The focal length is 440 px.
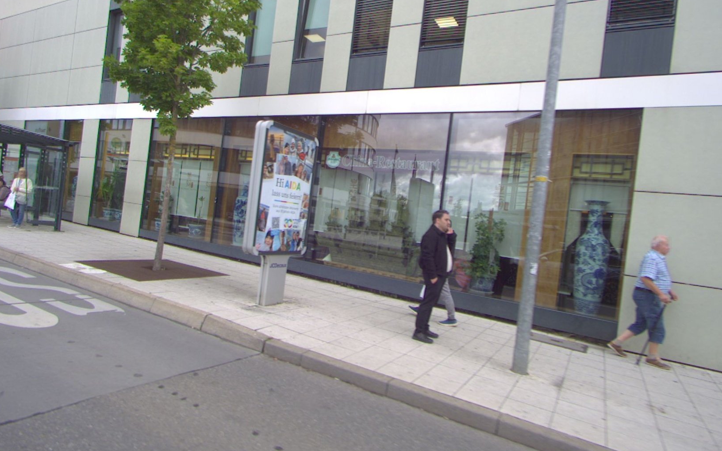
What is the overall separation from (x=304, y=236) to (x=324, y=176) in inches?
136

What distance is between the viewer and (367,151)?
9.48 metres

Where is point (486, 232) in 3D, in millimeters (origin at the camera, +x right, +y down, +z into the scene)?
(2247, 114, 7924)

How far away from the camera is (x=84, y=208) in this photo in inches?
552

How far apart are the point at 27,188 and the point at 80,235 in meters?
1.70

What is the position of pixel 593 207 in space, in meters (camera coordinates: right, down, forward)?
(3.69, -0.27, 7.09)

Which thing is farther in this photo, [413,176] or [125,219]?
[125,219]

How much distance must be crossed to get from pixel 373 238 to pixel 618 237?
4341 millimetres

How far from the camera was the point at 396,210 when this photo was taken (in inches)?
364

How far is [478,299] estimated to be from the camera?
7783mm

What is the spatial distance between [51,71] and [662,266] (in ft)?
62.3

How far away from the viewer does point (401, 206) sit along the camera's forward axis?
9137 millimetres

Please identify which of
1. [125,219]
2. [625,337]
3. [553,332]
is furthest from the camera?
[125,219]

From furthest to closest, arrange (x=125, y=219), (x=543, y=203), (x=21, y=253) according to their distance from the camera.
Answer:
(x=125, y=219) > (x=21, y=253) > (x=543, y=203)

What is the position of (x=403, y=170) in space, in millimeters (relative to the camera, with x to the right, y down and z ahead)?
(851, -1061, 8794)

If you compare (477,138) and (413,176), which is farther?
(413,176)

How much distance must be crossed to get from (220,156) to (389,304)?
620 cm

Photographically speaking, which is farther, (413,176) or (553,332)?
(413,176)

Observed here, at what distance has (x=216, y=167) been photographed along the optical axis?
37.3 feet

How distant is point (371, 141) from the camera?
9.24 m

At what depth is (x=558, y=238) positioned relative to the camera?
7.40 m

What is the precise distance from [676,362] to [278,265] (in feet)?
19.2

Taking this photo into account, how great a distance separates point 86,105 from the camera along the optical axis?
14.3 metres
